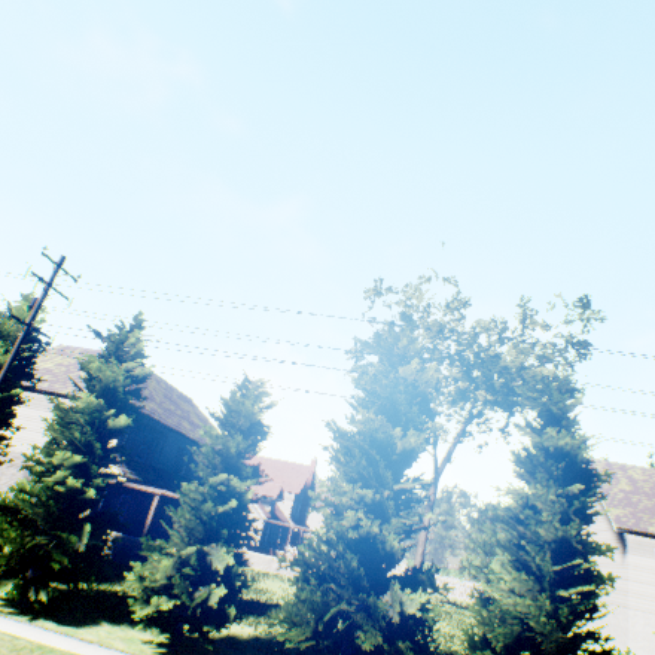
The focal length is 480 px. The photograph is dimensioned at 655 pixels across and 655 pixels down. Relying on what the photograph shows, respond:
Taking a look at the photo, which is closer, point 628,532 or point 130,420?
point 130,420

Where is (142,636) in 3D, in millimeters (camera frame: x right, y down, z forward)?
(-6069, 10294, 15527)

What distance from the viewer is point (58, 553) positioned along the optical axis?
627 inches

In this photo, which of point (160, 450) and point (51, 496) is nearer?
point (51, 496)

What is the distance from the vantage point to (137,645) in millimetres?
14508

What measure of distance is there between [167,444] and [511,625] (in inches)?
904

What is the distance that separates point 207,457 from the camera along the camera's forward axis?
16.4m

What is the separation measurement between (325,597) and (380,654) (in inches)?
89.8

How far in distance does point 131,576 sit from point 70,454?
471cm

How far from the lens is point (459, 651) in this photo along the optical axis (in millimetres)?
19039

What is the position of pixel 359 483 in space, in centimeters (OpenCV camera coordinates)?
(99, 478, 1406)

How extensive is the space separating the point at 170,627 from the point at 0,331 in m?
13.8

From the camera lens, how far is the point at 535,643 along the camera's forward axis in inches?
506

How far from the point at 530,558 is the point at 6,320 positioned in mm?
21454

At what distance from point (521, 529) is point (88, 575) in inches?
560

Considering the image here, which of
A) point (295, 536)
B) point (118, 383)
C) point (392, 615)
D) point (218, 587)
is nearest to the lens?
point (392, 615)

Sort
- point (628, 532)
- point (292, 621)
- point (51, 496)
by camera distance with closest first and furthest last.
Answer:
point (292, 621) < point (51, 496) < point (628, 532)

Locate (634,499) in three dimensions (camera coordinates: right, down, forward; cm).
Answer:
(1636, 929, 2402)

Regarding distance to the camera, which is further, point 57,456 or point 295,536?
point 295,536

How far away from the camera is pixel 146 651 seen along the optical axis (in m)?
14.1

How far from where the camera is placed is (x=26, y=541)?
50.9ft

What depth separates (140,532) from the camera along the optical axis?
28.3 meters

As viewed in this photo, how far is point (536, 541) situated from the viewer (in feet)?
44.6
